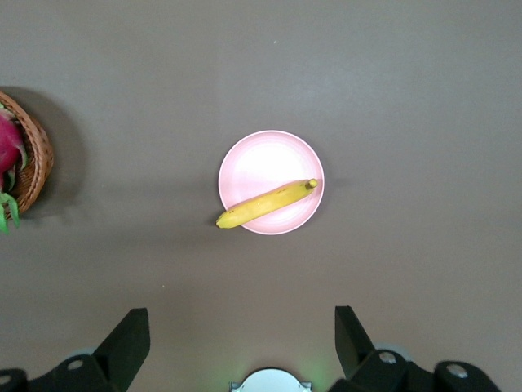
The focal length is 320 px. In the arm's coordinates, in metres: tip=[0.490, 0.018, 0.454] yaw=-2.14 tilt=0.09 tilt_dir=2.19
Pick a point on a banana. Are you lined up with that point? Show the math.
Banana: at (266, 204)
Going straight down, the gripper lands at: (262, 182)
Offset right in the image ~ 0.007 m
Offset up in the image ~ -0.035 m
Image right, in the arm's axes = (cos(yaw), sin(yaw)) = (cos(-2.14), sin(-2.14)) = (-0.539, -0.842)
Image up, in the arm's axes = (-sin(yaw), cos(yaw)) = (0.842, -0.539)
Move = offset right * image right + offset up * image up = 0.007 * (-0.539, -0.842) + (-0.035) * (0.842, -0.539) = (-0.033, 0.013) m
Goal = tip + move = (0.490, 0.018) + (-0.033, 0.013) = (0.457, 0.031) m
Length of the move = sqrt((-0.033)**2 + 0.013**2) = 0.035 m
Lined up (within 0.02 m)? 0.035 >= 0.02, so no
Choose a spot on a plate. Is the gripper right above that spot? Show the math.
Plate: at (266, 159)
Going straight down, the gripper lands at: (262, 182)
Offset right in the image ~ 0.007 m
Offset up in the image ~ 0.043 m
Image right, in the arm's axes = (cos(yaw), sin(yaw)) = (cos(-2.14), sin(-2.14)) = (-0.539, -0.842)
Image up, in the arm's axes = (-sin(yaw), cos(yaw)) = (0.842, -0.539)
Move = offset right * image right + offset up * image up = 0.007 * (-0.539, -0.842) + 0.043 * (0.842, -0.539) = (0.032, -0.029) m
Goal = tip + move = (0.490, 0.018) + (0.032, -0.029) = (0.522, -0.011) m
Length of the move = sqrt(0.032**2 + (-0.029)**2) = 0.043 m
Lined up (within 0.02 m)? 0.043 >= 0.02, so no
